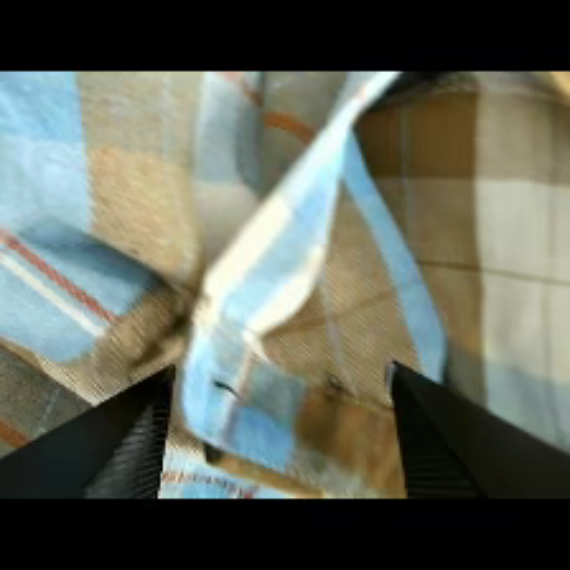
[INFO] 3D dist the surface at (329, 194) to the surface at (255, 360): 5.4 cm
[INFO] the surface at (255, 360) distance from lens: 18.5 cm
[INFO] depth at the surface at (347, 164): 21.4 cm
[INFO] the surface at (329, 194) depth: 17.6 cm
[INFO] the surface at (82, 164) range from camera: 14.5 cm
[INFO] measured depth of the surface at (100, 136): 14.6 cm
